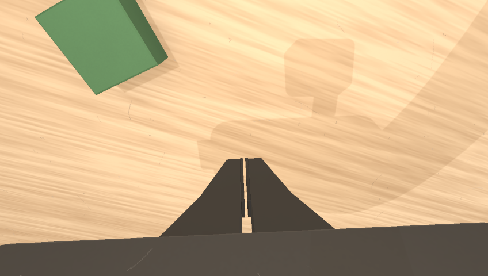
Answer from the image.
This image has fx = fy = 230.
- How does the arm need to move the fingertips, in the gripper frame, to reach the block, in centimeters?
= 6.9 left; 4.6 up; 4.4 forward
- How does the arm need to move the fingertips, in the gripper frame, to reach the spot at pixel (335, 219), in centimeters?
= 8.6 right; 11.3 down; 6.3 forward
- Out of the spot at pixel (30, 119) and the spot at pixel (321, 142), which is closer to the end effector?
= spot at pixel (321, 142)
